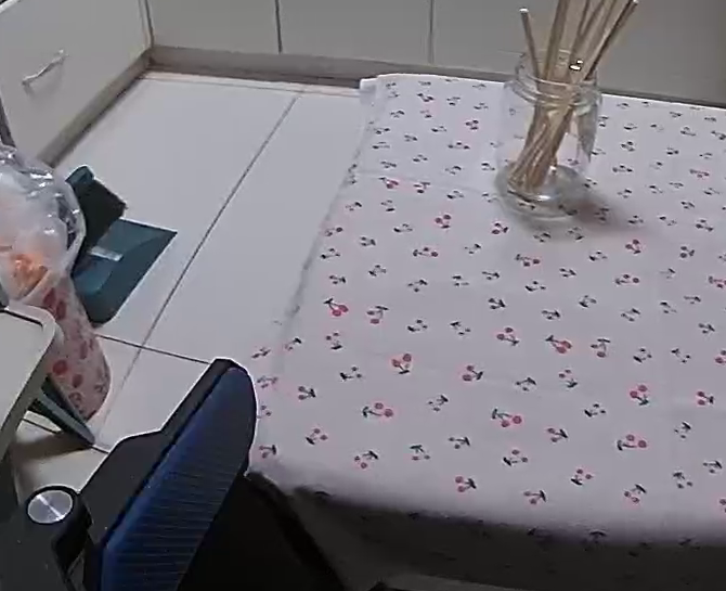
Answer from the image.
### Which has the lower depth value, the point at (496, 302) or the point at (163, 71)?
That would be the point at (496, 302).

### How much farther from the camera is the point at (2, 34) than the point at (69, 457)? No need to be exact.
My estimate is 50 centimetres.

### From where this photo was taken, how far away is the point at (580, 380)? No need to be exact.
About 46 centimetres from the camera.

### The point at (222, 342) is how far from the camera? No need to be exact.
That's 109 centimetres.

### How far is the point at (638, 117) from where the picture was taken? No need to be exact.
It's roughly 68 centimetres from the lens.

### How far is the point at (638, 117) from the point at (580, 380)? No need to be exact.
roughly 38 centimetres

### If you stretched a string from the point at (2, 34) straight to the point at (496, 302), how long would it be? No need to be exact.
Best guess: 118 centimetres.

